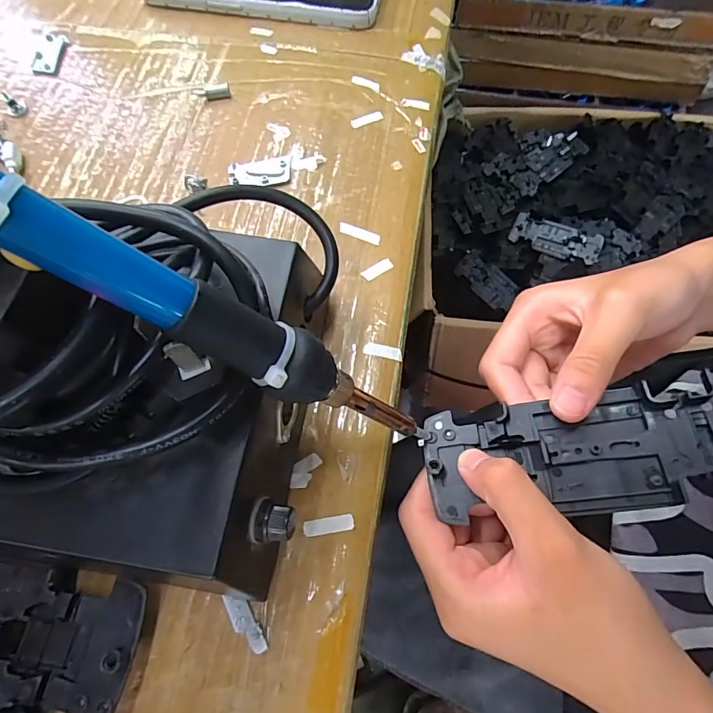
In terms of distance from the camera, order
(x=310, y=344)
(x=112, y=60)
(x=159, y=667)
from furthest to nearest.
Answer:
1. (x=112, y=60)
2. (x=159, y=667)
3. (x=310, y=344)

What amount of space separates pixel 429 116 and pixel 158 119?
0.165 metres

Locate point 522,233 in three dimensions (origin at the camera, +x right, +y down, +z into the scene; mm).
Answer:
(253, -188, 671)

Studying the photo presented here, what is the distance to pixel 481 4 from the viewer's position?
0.722 m

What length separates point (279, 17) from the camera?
0.977 feet

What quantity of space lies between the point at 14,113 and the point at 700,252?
0.398m

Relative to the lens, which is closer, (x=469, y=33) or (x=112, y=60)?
(x=112, y=60)

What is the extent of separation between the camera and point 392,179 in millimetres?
250

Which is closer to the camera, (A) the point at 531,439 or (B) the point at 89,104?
(A) the point at 531,439

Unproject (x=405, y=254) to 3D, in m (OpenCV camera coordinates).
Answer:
(0.026, -0.054, 0.233)

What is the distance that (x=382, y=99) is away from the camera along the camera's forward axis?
10.71 inches

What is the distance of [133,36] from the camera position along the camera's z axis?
0.973ft

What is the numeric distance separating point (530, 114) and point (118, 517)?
3.037 feet

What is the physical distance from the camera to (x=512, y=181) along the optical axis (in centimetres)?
71.1

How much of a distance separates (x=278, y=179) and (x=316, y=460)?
15.7cm

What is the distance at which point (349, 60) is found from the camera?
11.14 inches

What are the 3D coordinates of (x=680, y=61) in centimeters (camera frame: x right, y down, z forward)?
(53.9, -49.1, 73.3)

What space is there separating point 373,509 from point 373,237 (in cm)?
13.8

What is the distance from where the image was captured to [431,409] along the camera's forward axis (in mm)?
793

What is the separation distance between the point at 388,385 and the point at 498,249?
0.556 metres

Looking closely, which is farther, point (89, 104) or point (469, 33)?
point (469, 33)

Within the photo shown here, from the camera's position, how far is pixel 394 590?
0.355 metres

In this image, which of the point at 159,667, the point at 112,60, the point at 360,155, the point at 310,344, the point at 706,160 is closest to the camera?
the point at 310,344
